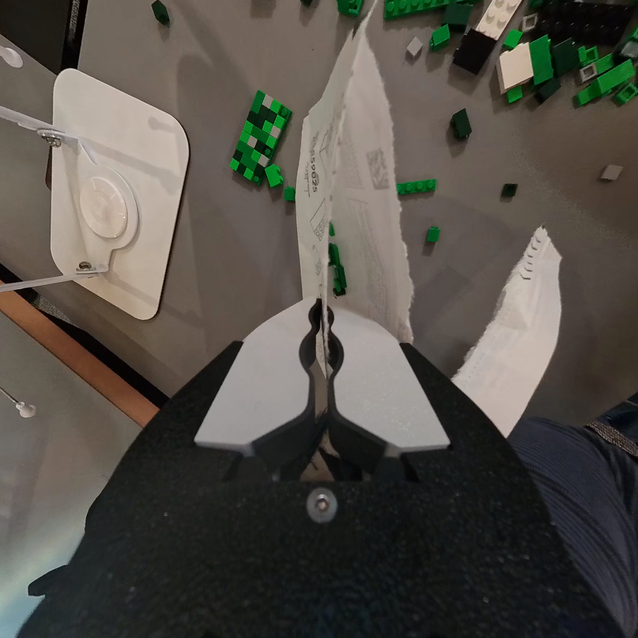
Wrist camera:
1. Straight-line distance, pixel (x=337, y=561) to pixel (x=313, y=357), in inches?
2.7 inches
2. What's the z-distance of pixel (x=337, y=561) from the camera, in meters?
0.043 meters
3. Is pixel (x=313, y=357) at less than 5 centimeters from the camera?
No
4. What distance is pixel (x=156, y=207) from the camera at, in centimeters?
28.2 centimeters
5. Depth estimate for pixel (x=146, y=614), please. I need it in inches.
1.5 inches
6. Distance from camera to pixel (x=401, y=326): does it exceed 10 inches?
No
